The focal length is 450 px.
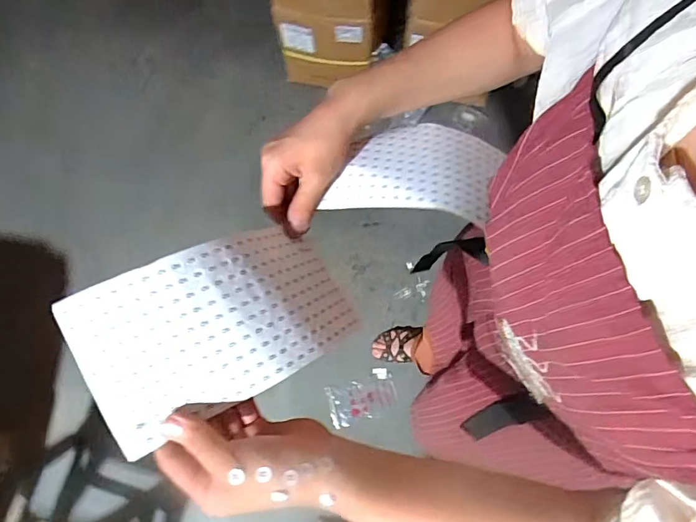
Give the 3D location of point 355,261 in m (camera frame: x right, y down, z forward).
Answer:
(0.023, 0.003, 1.450)

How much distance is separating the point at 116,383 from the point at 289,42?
1326 millimetres

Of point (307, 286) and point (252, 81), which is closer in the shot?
point (307, 286)

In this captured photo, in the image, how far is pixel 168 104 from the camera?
160.2 centimetres

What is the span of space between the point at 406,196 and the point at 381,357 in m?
0.965

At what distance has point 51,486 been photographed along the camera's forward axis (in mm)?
1125

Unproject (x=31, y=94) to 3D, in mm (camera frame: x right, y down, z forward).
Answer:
(-1142, -601, 1639)

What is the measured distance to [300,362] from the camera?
377 millimetres

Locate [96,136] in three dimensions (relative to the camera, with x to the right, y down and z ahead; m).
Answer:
(-0.933, -0.461, 1.689)

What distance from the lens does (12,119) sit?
64.51 inches

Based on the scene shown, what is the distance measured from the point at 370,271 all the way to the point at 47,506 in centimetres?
101.7

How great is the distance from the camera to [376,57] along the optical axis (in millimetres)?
1477

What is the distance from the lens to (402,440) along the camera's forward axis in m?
1.316

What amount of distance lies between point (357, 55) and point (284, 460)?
1388 millimetres

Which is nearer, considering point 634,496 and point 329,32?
point 634,496

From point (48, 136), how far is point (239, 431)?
1.770 m

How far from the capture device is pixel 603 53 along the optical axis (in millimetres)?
227

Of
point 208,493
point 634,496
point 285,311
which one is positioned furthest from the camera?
point 285,311

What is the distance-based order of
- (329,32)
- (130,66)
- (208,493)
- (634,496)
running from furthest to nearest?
1. (130,66)
2. (329,32)
3. (208,493)
4. (634,496)

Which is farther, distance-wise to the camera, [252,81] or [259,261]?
[252,81]

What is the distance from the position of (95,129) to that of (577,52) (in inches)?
70.34

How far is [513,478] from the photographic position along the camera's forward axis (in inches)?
14.14

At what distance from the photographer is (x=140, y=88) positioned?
1.572m
